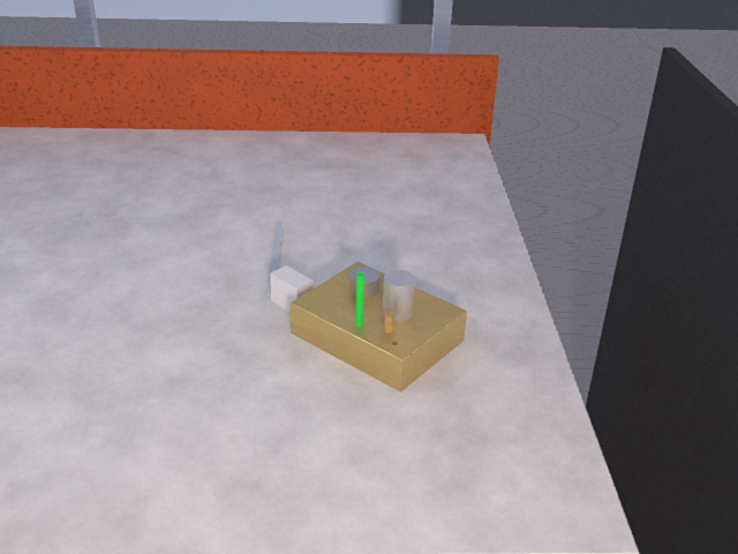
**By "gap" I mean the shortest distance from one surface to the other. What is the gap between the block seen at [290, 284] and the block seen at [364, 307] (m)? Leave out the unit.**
0.014

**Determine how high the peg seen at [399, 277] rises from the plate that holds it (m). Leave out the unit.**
0.046

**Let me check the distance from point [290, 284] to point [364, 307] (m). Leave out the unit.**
0.102

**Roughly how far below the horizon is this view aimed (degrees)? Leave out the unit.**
32

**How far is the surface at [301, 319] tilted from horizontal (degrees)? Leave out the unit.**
90

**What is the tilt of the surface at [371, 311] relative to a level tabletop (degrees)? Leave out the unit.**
0

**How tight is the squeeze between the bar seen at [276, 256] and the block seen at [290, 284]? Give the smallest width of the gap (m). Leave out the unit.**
0.005

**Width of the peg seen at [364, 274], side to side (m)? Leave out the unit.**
0.036

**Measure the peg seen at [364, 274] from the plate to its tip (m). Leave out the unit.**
0.019

